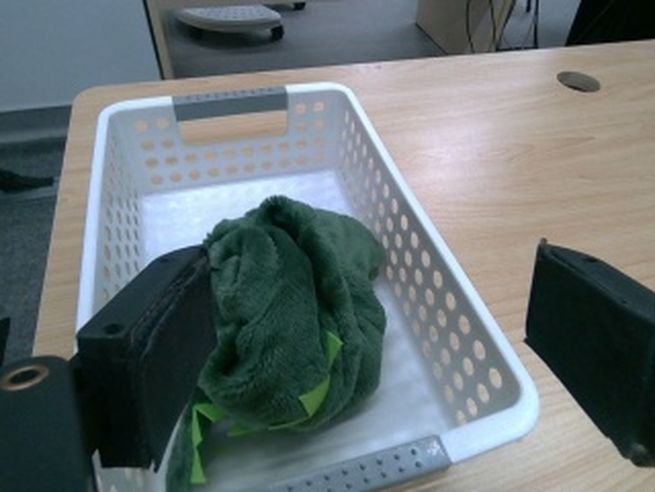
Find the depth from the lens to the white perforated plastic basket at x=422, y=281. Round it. around 10 in
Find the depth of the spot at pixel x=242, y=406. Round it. around 7 in
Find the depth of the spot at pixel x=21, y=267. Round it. around 40 in
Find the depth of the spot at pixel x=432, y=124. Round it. around 17 in
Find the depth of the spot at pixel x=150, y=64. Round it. around 52 in
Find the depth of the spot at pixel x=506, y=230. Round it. around 14 in
